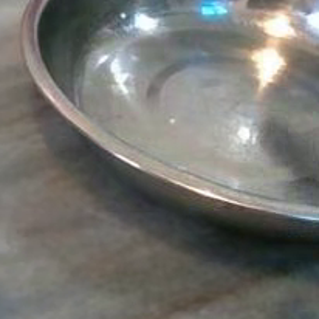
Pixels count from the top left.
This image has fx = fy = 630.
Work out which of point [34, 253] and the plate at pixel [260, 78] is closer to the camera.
Point [34, 253], I think.
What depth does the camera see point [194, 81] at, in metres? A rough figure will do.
About 0.22 metres.
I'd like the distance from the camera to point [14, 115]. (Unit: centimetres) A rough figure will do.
Depth: 20 centimetres.
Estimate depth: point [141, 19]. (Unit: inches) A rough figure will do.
It's roughly 10 inches from the lens.
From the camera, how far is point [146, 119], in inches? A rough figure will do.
That's 8 inches.
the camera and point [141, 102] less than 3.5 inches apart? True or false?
false
